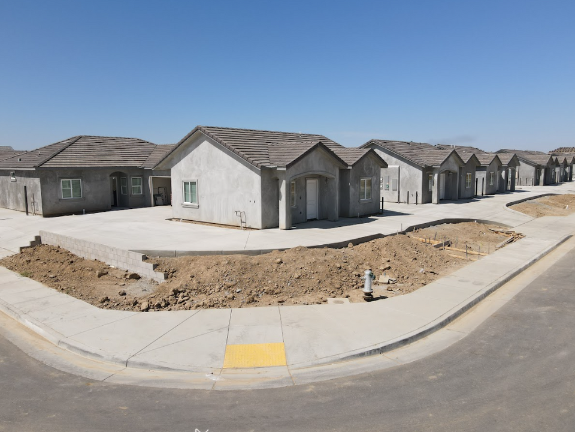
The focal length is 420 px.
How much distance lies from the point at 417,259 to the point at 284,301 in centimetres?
595

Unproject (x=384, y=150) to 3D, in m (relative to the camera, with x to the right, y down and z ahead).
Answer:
(7.31, -4.96, 31.93)

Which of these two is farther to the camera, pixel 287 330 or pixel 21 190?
pixel 21 190

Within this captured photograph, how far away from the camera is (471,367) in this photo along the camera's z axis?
6.84 metres

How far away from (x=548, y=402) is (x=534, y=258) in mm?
10476

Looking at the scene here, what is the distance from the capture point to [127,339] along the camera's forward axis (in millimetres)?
7955

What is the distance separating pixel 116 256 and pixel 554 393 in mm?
12339

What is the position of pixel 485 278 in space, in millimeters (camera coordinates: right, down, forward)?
(5645, 1783, 12043)

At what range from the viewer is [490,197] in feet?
119

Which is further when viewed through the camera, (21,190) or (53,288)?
(21,190)

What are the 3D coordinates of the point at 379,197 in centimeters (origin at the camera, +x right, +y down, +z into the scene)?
(506, -104, 2322)

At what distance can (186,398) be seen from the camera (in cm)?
601

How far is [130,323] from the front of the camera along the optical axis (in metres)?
8.82

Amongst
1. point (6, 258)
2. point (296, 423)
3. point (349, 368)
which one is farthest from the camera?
point (6, 258)

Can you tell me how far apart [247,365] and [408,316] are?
12.7 feet

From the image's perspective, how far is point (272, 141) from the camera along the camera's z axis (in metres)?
20.8

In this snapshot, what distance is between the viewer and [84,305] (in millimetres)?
10044

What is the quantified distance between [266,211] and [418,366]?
11.5 meters

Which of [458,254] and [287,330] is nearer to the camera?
[287,330]

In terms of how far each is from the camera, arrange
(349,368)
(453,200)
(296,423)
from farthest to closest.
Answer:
(453,200) → (349,368) → (296,423)

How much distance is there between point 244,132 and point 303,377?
15.5m

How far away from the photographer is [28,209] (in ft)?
81.3

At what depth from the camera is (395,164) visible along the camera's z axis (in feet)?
102
